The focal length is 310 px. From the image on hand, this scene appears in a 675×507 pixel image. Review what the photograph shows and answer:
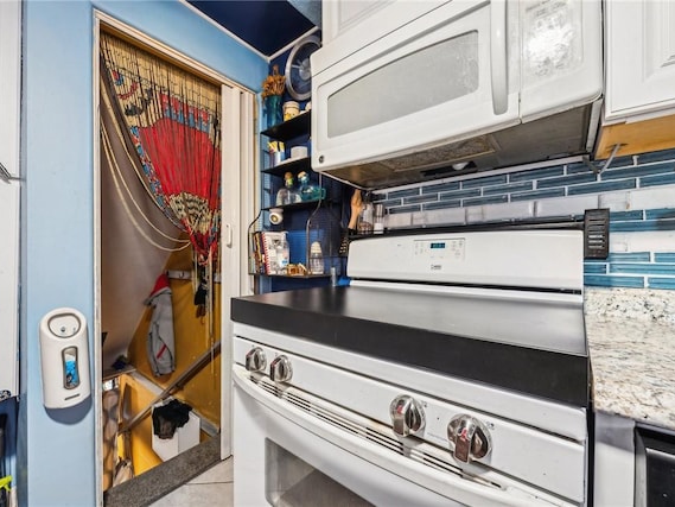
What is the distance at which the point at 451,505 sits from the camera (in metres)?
0.51

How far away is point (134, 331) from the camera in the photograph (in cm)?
272

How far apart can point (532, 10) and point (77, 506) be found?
6.91 feet

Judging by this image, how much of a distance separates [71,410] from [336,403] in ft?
3.59

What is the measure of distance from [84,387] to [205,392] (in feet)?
4.10

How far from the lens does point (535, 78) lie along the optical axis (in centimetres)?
76

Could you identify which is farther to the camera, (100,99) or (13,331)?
(100,99)

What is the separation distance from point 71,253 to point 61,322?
25cm

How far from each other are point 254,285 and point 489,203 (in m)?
1.27

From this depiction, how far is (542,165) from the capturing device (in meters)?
1.07

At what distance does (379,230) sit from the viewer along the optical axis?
4.57ft

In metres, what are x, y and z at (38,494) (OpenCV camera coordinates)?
(-1.02, 0.82, 0.99)

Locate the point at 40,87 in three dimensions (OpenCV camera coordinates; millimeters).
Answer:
(-1035, -578, 1009)

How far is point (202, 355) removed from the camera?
88.5 inches

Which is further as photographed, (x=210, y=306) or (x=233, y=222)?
(x=210, y=306)

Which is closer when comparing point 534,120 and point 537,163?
point 534,120

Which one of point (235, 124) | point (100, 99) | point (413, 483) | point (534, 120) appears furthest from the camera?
point (235, 124)

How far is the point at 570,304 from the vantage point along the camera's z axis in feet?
2.82

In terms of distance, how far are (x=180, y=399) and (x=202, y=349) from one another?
1.57 ft

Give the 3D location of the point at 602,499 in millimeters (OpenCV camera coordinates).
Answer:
(341, 318, 417)

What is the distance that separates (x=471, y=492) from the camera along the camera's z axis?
0.47 metres

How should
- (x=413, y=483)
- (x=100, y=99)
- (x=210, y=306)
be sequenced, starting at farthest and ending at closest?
(x=210, y=306) → (x=100, y=99) → (x=413, y=483)

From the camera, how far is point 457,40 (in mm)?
864
